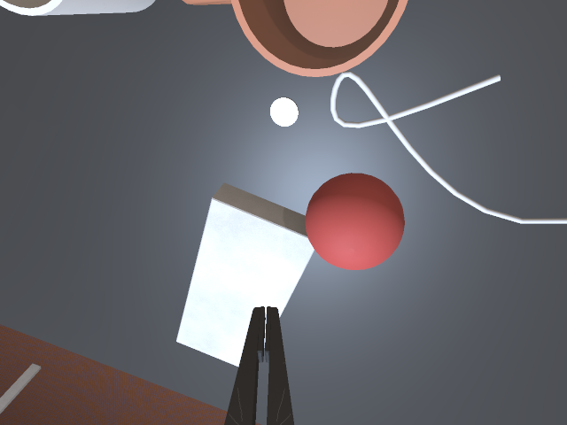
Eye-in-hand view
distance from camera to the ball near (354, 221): 201 mm.
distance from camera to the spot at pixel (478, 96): 209 mm.
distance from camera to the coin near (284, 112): 237 mm.
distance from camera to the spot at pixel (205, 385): 450 mm.
